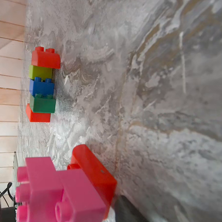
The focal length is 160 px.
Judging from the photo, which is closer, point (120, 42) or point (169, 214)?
point (169, 214)

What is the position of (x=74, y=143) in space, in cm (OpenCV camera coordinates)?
(-4.0, 3.3, 17.2)

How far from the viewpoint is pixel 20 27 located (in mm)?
557

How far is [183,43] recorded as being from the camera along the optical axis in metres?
0.09

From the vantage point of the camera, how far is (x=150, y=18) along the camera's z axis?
101mm

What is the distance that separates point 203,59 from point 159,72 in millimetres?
19

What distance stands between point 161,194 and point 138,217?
0.057ft

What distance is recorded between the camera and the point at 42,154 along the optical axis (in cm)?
28.0

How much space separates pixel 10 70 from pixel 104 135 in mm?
611

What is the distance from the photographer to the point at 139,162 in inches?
4.06

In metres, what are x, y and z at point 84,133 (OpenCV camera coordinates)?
(-0.026, 0.020, 0.156)

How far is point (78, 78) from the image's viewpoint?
6.64 inches

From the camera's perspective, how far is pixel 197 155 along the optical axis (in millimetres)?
80

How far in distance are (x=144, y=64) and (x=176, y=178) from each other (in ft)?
0.19

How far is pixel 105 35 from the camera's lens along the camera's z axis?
0.13m

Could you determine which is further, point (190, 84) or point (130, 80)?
point (130, 80)

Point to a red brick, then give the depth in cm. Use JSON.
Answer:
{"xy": [92, 171], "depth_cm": 11.8}
